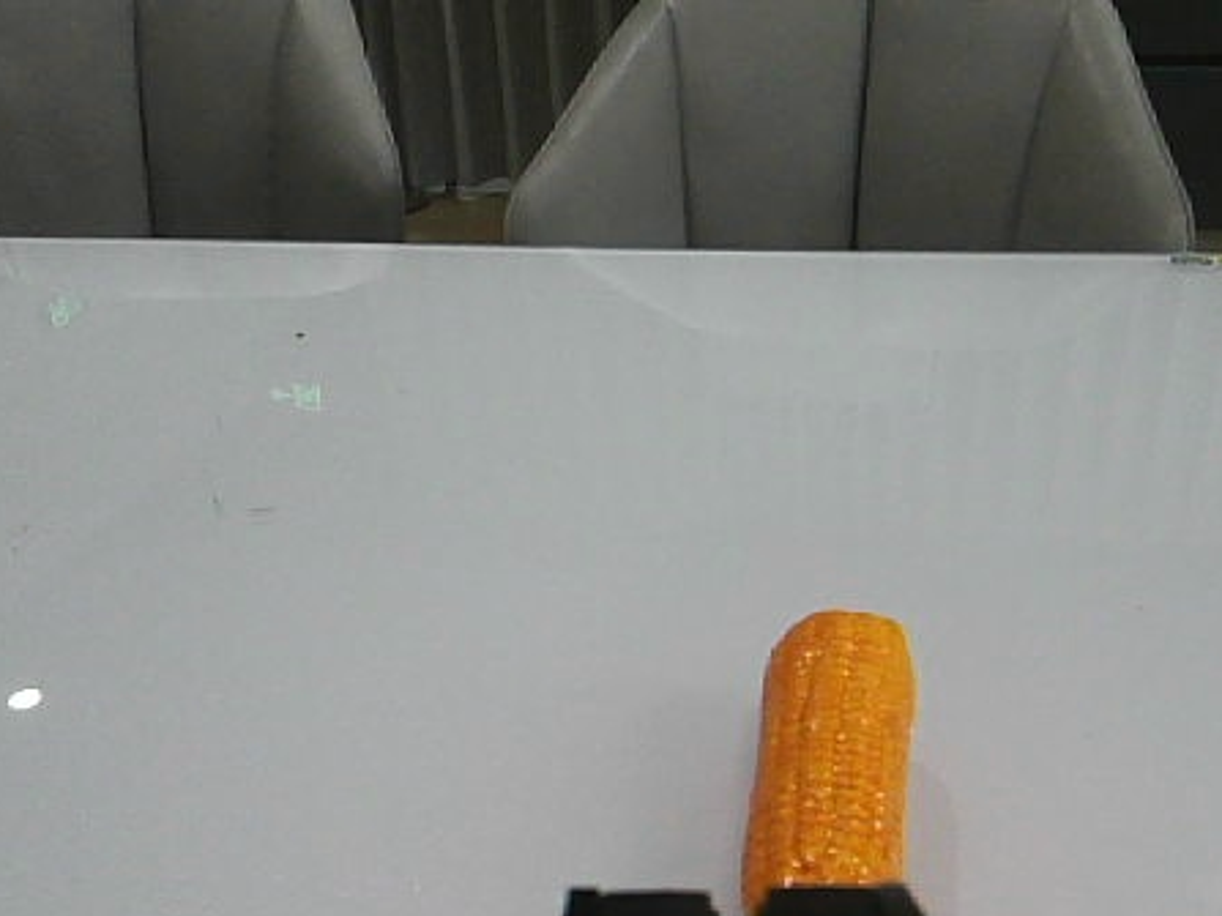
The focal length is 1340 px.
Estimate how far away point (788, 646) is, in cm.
38.9
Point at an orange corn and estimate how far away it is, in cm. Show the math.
Location: (835, 753)
Edge pixels: (757, 765), (907, 775)
Span in pixels = sqrt((907 - 757)**2 + (775 - 765)**2) = 150 px
Actual span ~ 3.9 cm
Depth = focal length * actual span / span in pixels = 1340 * 3.9 / 150 = 34.8 cm
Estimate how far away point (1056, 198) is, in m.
0.923
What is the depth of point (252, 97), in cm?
110.7
